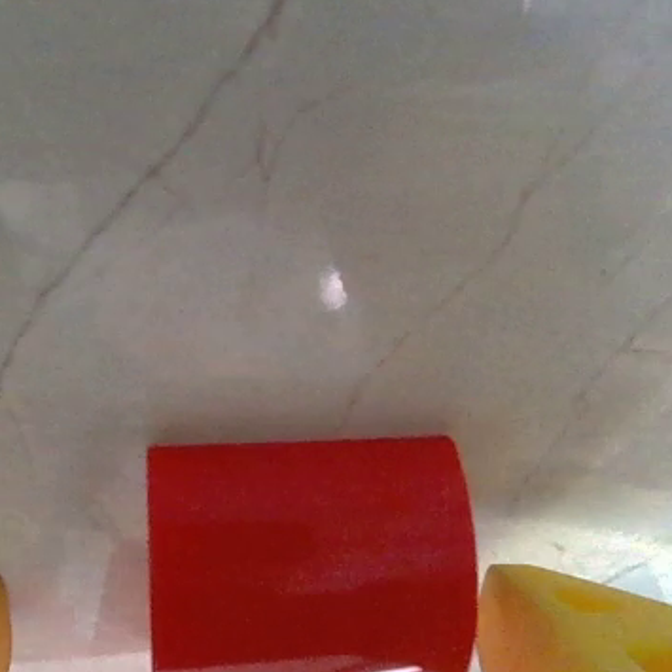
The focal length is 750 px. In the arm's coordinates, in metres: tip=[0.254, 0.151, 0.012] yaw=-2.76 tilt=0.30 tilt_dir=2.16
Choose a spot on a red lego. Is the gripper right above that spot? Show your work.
Red lego: at (313, 578)
Spot straight below the gripper: (239, 604)
Gap right in the image ≈ 0.006 m
Gap up in the image ≈ 0.022 m
Image right, in the arm's axes = (cos(yaw), sin(yaw)) = (cos(-2.76), sin(-2.76)) = (-0.928, -0.372)
Image up, in the arm's axes = (-sin(yaw), cos(yaw)) = (0.372, -0.928)
Move = gap right × image right + gap up × image up = 0.006 × (-0.928, -0.372) + 0.022 × (0.372, -0.928) = (0.003, -0.023) m
Target = tip + move = (0.254, 0.151) + (0.003, -0.023) = (0.257, 0.128) m
Distance to move = √(0.003² + (-0.023)²) = 0.023 m
Lined up (within 0.02 m)? 0.023 ≥ 0.02, so no
